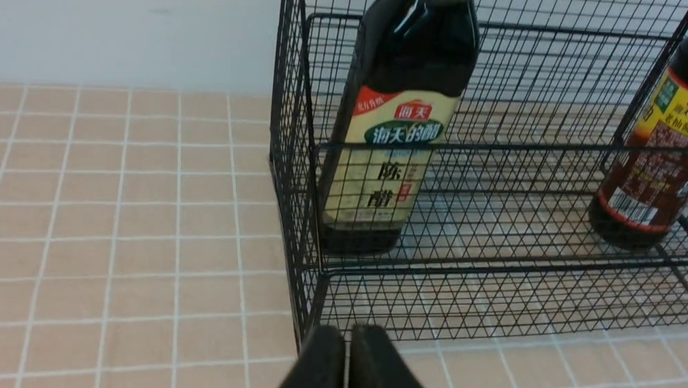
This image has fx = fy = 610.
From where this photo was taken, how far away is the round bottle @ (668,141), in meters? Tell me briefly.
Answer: 0.447 m or so.
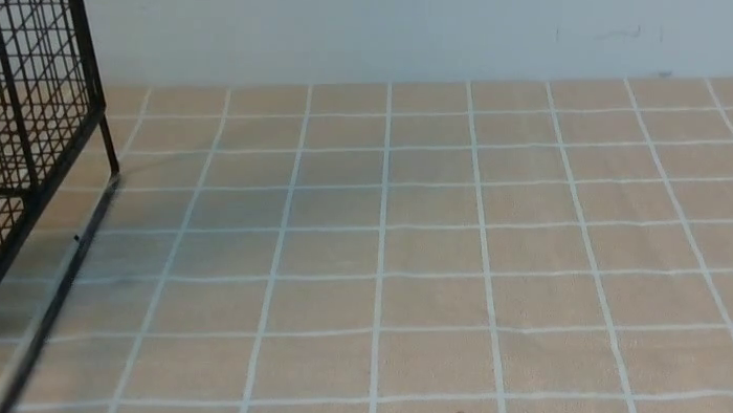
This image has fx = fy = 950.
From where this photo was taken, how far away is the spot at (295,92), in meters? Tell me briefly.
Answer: 0.599 m or so.
